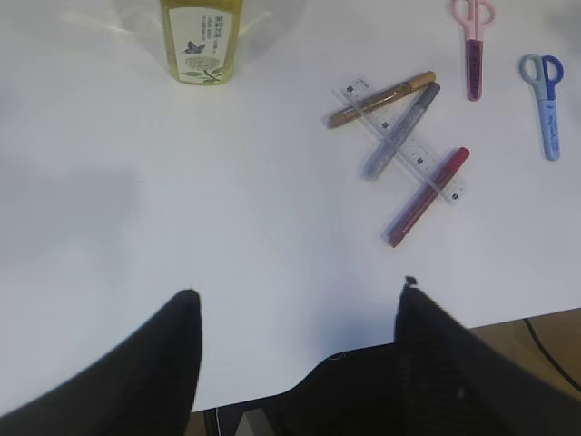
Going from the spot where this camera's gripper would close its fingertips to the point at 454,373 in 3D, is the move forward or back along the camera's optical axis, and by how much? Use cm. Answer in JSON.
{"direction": "back", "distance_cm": 3.8}

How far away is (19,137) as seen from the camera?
385mm

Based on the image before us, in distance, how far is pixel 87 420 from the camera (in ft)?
0.212

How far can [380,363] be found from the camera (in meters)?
0.433

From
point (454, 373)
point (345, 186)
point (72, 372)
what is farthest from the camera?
point (345, 186)

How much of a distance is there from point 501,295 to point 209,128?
334mm

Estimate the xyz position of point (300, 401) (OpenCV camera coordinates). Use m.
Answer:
(0.009, 0.196, 0.444)

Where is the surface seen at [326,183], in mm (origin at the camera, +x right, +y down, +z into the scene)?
(34, -20, 435)

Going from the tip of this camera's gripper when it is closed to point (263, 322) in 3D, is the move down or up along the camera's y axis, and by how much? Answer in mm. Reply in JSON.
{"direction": "down", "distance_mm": 75}

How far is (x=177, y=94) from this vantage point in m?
0.419

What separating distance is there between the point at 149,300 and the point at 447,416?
337mm

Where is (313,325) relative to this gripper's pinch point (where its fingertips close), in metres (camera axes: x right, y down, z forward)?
(0.018, 0.081, 0.289)

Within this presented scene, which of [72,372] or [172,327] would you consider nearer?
[172,327]

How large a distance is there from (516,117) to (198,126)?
0.343 metres

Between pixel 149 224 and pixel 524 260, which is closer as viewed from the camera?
pixel 149 224

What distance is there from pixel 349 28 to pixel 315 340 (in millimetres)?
315

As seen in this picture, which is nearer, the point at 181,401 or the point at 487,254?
the point at 181,401

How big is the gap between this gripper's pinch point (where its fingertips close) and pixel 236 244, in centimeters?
29.1

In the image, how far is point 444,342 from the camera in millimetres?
89

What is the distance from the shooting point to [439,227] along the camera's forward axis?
45.2 cm

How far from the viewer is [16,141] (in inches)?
15.13

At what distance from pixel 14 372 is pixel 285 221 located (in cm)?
25.1

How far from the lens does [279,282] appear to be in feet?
1.343

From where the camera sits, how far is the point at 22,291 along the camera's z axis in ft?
1.202

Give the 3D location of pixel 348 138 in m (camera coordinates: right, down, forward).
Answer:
(0.057, -0.065, 0.447)

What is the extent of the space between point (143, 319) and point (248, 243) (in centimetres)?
10.9

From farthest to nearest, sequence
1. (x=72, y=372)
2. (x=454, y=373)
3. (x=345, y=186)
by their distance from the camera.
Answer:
(x=345, y=186) > (x=72, y=372) > (x=454, y=373)
